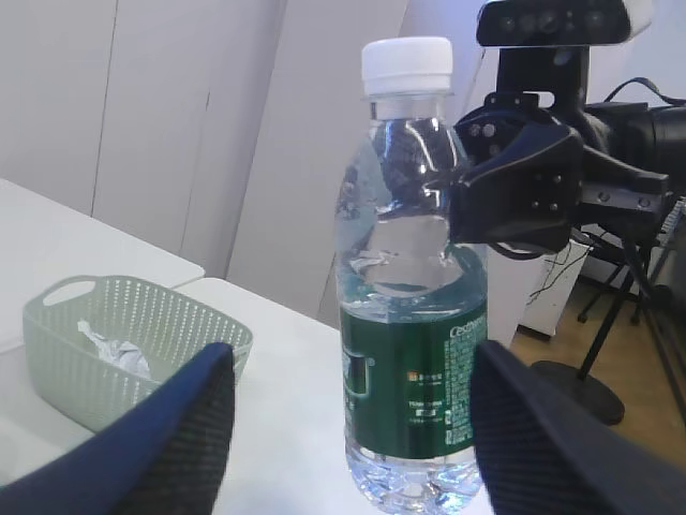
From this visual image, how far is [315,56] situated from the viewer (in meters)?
1.870

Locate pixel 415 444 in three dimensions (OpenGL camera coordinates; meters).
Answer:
(0.030, -0.086, -0.223)

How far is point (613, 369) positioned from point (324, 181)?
180.4 centimetres

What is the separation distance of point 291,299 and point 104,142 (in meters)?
1.019

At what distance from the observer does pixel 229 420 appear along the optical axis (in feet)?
0.377

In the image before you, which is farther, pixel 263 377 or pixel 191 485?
pixel 263 377

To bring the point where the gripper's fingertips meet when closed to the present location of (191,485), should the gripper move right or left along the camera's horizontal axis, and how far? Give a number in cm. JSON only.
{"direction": "left", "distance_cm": 2.9}

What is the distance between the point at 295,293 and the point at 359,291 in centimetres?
196.5

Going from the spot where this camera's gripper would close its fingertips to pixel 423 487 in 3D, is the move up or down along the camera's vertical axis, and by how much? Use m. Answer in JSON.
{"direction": "down", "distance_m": 0.075}

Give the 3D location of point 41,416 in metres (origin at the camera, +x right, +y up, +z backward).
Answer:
(-0.294, -0.172, -0.518)

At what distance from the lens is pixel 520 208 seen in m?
0.227

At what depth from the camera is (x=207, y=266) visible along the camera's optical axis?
2076 millimetres

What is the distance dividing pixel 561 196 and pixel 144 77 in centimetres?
142.1

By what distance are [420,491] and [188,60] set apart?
1.562 metres

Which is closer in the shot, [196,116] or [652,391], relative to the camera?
[196,116]

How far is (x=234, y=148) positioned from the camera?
1955 mm

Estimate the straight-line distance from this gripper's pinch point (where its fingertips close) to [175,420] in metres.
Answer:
0.046

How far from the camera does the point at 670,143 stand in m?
0.297

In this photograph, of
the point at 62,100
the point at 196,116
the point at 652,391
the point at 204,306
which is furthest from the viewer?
the point at 652,391

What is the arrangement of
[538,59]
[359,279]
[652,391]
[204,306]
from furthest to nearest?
[652,391] > [204,306] > [538,59] > [359,279]

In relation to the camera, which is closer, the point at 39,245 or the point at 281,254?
the point at 39,245

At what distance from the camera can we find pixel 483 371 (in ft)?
0.356

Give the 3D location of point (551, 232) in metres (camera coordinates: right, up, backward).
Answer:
(0.094, 0.003, -0.238)

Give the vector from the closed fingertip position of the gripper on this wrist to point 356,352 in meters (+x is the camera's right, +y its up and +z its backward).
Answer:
(0.003, -0.017, -0.106)

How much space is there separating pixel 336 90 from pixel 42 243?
1.243m

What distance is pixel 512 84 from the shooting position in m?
0.299

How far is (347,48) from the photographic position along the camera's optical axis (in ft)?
5.996
